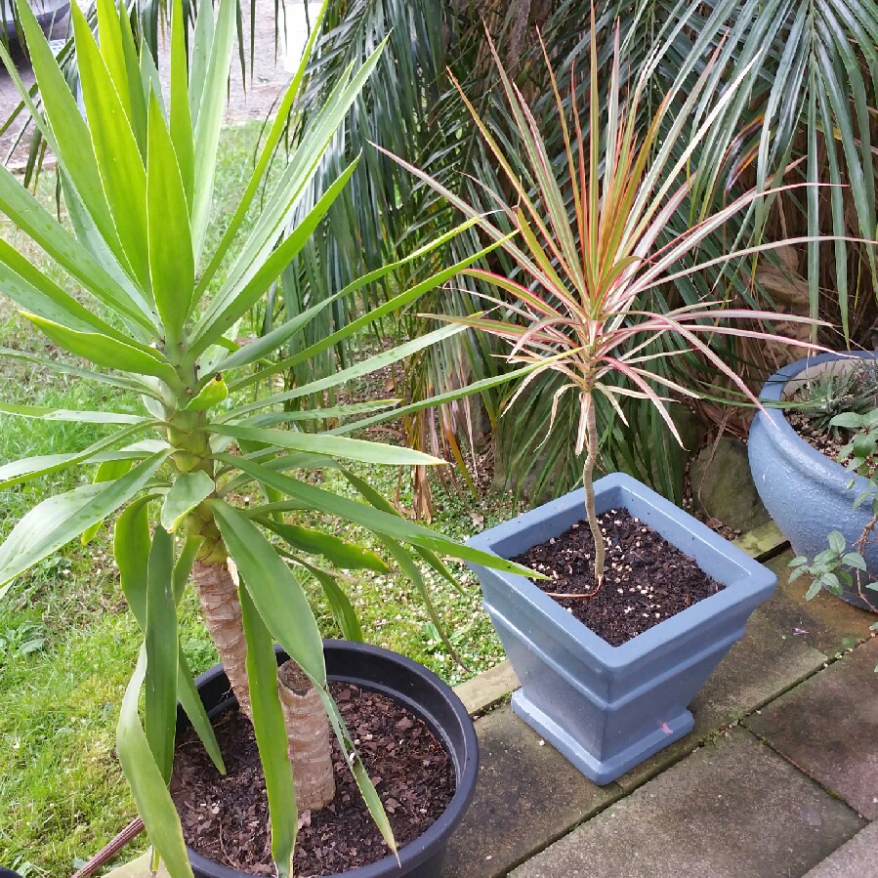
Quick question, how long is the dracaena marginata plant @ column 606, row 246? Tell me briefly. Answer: 0.66 m or so.
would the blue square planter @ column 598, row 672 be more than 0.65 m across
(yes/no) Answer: no
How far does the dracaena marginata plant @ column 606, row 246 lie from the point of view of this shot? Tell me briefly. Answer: Around 1.54 m.
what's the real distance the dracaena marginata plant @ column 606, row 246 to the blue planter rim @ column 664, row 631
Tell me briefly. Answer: 0.51 m
